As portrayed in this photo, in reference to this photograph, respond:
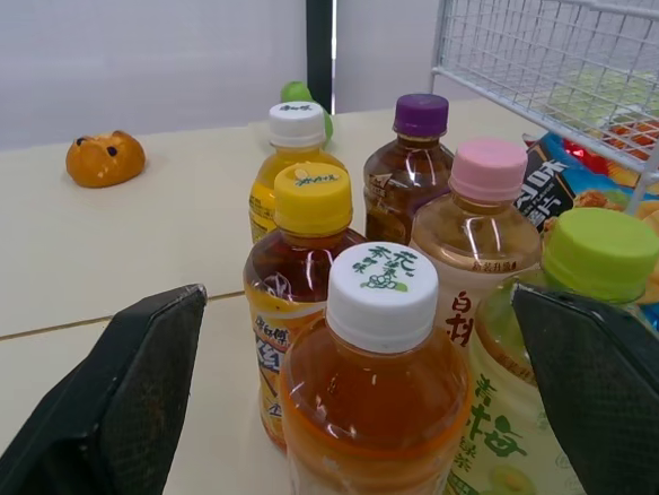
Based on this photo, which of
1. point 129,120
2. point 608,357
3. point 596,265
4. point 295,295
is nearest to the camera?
point 608,357

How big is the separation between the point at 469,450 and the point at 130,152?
1.536 feet

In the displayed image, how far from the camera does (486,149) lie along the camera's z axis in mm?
187

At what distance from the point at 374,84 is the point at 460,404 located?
77.2 cm

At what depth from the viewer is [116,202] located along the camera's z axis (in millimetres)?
465

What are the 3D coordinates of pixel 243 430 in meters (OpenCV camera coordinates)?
(-0.048, 0.102, 0.246)

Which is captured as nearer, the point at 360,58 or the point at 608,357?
the point at 608,357

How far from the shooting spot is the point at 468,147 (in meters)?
0.189

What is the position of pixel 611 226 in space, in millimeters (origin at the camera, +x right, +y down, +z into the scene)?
(86, -6, 136)

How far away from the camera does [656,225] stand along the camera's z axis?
24.3cm

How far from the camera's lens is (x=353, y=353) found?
0.126 meters

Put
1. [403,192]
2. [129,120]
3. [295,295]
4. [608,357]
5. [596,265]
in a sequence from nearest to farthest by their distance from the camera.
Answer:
[608,357], [596,265], [295,295], [403,192], [129,120]

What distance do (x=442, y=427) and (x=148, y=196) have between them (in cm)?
43.3

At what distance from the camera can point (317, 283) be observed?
17.5cm

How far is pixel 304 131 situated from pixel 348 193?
66 millimetres

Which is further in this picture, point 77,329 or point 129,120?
point 129,120

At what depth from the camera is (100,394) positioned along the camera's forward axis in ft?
0.194

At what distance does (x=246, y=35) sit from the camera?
747mm

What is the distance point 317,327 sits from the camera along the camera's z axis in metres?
0.149

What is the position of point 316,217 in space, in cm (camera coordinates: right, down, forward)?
(-0.5, -1.1, 16.8)

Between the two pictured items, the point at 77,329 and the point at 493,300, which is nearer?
the point at 493,300

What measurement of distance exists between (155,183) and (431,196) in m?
0.360

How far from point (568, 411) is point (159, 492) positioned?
0.073 metres
